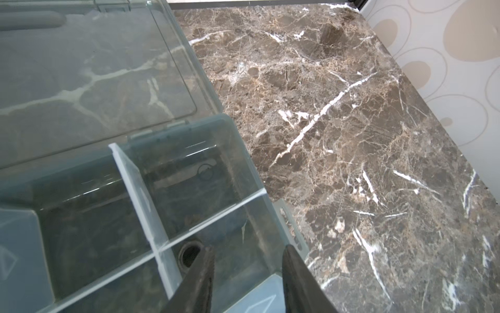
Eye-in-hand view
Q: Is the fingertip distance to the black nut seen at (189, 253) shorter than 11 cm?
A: yes
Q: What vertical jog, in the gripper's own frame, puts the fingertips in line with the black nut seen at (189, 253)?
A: down 3.8 cm
